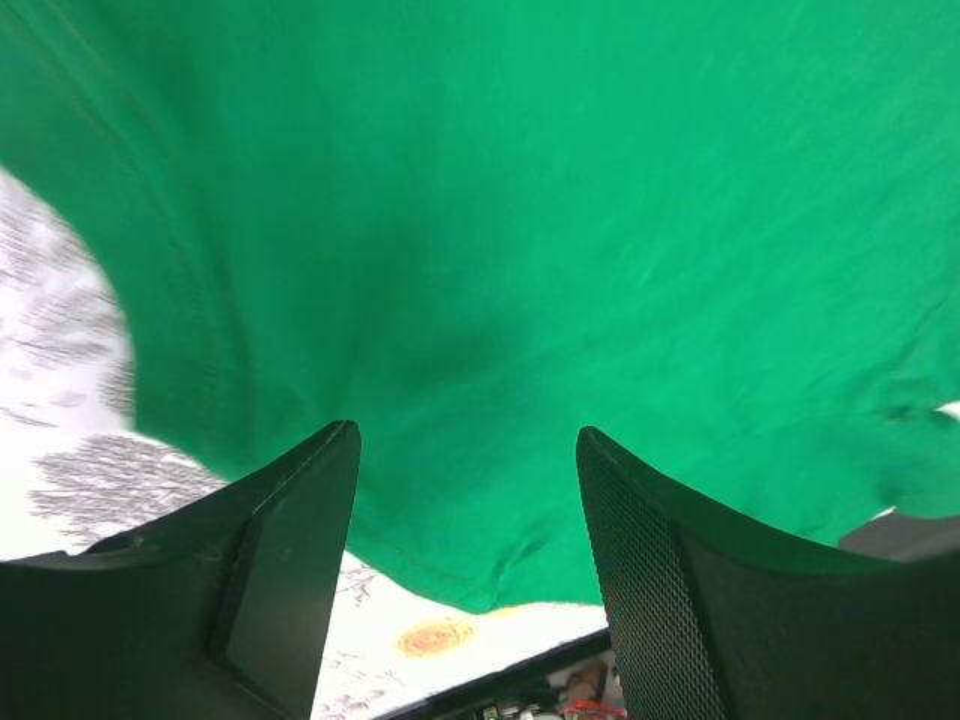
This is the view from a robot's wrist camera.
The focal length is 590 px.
Estimate how much forward motion is left before the fingertips draw level with the green cloth at (471,228). Round it. Write numbers in words.
Answer:
four centimetres
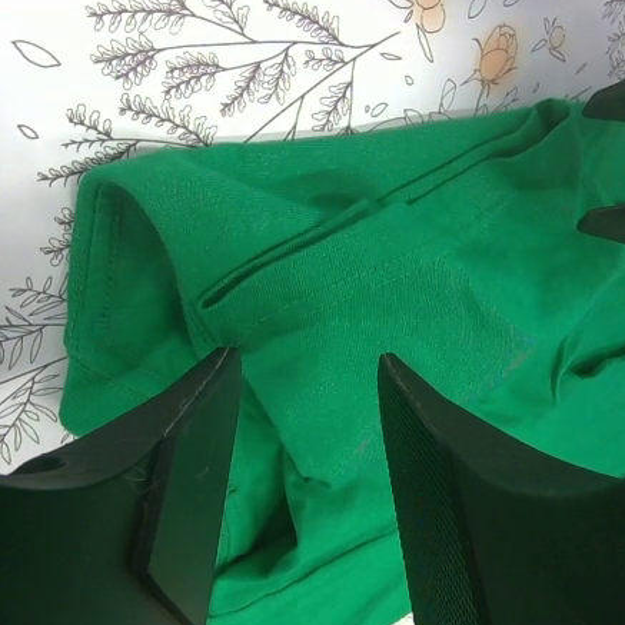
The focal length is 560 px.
Estimate how much forward motion is left before the fingertips draw level with the green cloth at (424,243). Round it. Write numbers in words.
Answer:
four centimetres
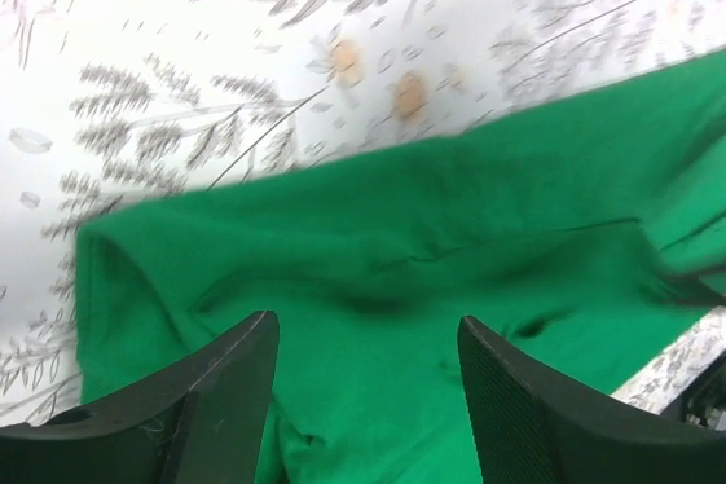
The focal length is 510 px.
Estimate how much forward motion is left before the fingertips draw level with the green cloth at (520,220). Round it. Write numbers in words.
Answer:
twelve centimetres
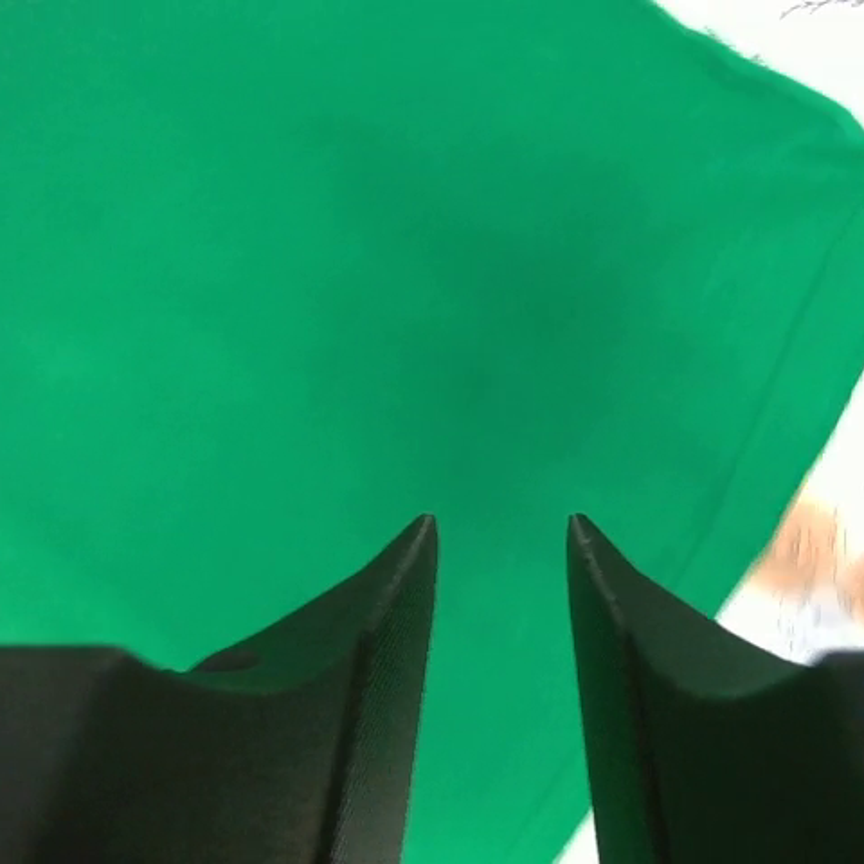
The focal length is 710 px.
Estimate how much forward motion is left before the fingertips draw level with the green cloth at (296,274). Round it. Write numbers in words.
Answer:
nine centimetres
